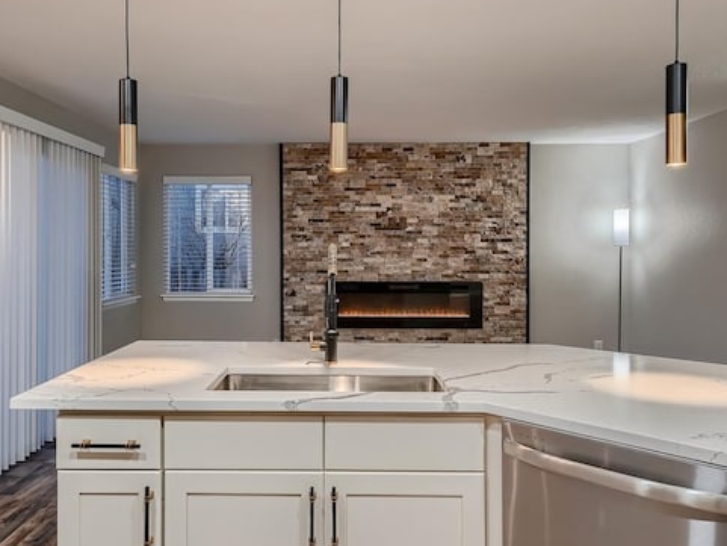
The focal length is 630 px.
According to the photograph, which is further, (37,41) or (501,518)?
(37,41)

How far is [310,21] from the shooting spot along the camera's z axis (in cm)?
285

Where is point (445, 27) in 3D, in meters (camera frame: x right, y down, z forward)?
(0.38, -1.15, 2.95)

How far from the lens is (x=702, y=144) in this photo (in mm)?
5101

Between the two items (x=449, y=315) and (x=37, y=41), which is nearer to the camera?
(x=37, y=41)

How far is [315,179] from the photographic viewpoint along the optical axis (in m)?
6.28

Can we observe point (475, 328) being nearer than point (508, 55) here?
No

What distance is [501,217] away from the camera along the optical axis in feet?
21.1

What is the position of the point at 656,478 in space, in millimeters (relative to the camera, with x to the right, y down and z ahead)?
(692, 485, 1542)

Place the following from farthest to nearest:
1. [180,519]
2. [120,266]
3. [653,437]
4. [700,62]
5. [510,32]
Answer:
[120,266] > [700,62] > [510,32] > [180,519] > [653,437]

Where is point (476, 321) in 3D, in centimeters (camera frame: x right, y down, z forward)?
(114, 48, 643)

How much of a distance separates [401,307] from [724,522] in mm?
4960

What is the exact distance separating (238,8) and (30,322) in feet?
8.26

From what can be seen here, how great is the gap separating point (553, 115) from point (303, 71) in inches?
92.5

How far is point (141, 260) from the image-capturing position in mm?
6353

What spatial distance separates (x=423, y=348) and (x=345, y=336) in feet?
11.5

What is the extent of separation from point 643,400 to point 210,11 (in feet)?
7.44

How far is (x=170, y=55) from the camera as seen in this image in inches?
130

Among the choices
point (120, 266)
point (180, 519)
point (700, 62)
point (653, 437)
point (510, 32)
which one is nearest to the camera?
point (653, 437)

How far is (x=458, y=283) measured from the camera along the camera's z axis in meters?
6.39

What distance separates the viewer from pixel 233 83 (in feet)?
12.8

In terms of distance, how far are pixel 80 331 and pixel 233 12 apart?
3.04 metres

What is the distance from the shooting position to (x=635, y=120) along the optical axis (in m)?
5.27
